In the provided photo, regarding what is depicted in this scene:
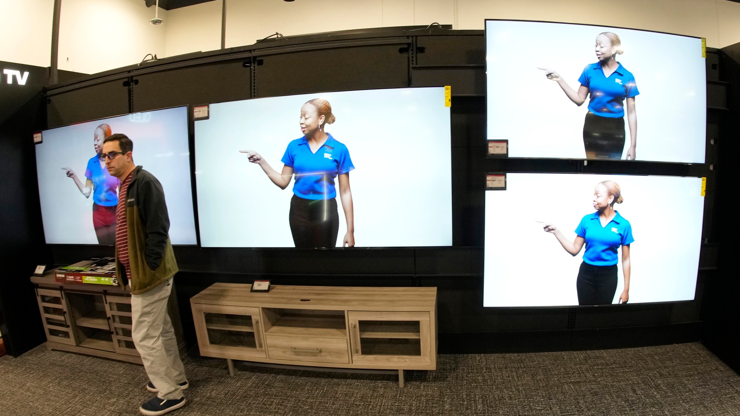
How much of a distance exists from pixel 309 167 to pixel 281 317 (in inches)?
43.9

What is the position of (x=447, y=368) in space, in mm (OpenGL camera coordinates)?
(549, -1139, -2186)

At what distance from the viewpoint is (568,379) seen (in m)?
2.03

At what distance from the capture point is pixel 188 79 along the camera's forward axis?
2531 millimetres

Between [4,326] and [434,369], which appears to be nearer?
[434,369]

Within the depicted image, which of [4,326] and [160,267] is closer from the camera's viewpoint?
[160,267]

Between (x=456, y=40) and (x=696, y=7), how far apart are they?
430 cm

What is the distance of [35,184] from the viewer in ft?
9.26

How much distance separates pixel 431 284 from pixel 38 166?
358 cm

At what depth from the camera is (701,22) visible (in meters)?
4.03

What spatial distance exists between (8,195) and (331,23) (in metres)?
3.96

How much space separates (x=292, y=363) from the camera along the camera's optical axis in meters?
2.05

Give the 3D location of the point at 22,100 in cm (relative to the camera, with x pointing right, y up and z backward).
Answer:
(-309, 96, -274)

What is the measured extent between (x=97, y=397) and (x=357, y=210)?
2.13 m

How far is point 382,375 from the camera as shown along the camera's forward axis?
83.5 inches

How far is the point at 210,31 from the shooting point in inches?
187

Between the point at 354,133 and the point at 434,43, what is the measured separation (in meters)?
0.89

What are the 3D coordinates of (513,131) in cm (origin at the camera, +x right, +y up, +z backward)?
(93, 49, -199)

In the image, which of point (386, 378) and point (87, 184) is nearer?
point (386, 378)

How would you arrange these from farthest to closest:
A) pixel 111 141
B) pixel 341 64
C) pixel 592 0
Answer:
pixel 592 0
pixel 341 64
pixel 111 141

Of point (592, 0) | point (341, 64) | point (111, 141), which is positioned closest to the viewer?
point (111, 141)

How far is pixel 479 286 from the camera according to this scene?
7.52ft

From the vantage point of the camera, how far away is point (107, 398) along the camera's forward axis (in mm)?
2037
